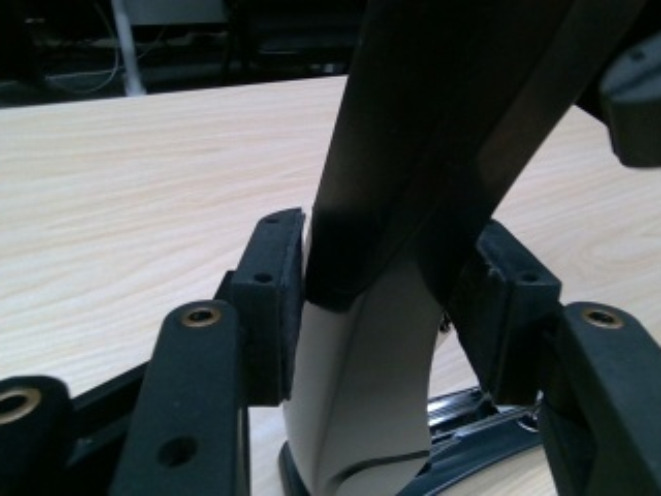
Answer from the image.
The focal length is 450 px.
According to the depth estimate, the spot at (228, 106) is 45.8 cm from the camera.
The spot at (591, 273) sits 35.1 cm from the camera.
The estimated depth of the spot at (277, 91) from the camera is 49.2 cm.
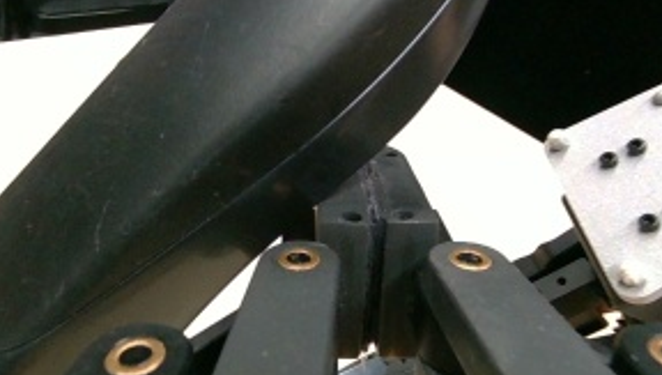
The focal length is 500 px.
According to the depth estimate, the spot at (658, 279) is 10.9 cm from the camera.
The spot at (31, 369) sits 7.7 cm from the camera.
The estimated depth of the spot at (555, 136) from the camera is 14.0 cm.
